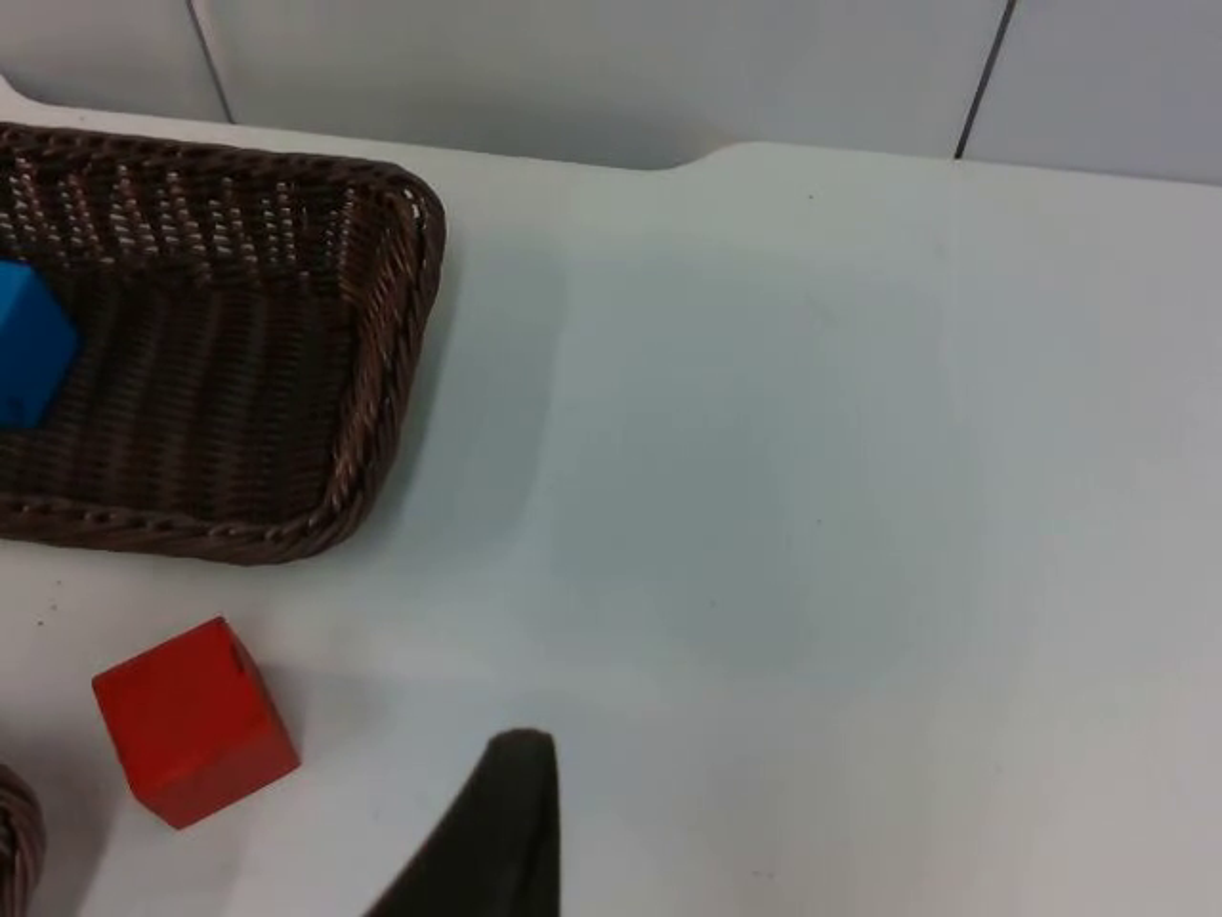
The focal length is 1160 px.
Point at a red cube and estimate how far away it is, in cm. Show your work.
Position in the image: (197, 719)
Opposite edges: (155, 648), (230, 803)
Apparent span = sqrt((230 - 155)^2 + (803 - 648)^2) = 172 px
Real span ≈ 6.4 cm
Depth = focal length * real span / apparent span = 1160 * 6.4 / 172 = 43.2 cm
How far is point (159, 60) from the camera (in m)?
0.624
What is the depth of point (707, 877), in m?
0.425
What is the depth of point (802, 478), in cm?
51.0
